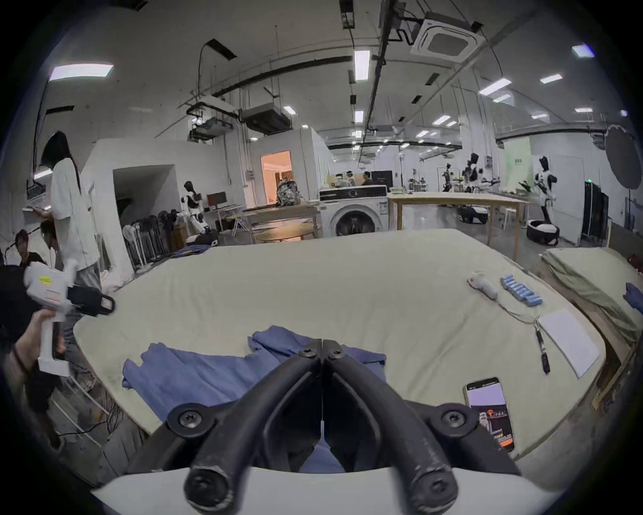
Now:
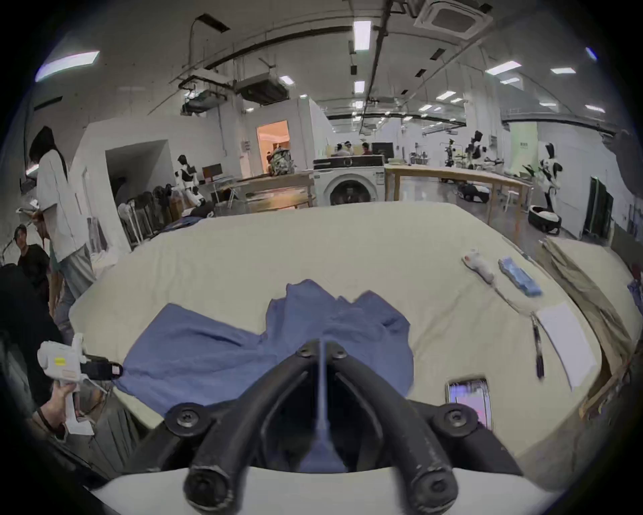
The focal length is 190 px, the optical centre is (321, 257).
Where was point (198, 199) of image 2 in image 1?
[203, 226]
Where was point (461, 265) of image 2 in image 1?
[466, 286]
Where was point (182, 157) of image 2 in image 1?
[188, 183]
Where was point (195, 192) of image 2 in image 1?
[200, 219]
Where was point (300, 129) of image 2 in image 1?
[302, 159]
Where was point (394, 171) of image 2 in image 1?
[396, 200]
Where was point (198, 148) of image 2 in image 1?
[204, 175]
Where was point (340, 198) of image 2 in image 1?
[344, 228]
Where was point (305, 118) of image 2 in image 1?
[307, 149]
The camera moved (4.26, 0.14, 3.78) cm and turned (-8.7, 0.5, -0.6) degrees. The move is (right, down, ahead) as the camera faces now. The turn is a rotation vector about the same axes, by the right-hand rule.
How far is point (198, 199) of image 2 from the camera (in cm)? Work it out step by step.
Same point in image 1: (203, 226)
Lens distortion: too large to triangulate
Depth by eye ≈ 343.8 cm
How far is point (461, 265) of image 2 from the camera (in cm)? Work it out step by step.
Same point in image 1: (466, 286)
Lens distortion: too large to triangulate
Depth by eye ≈ 45.1 cm
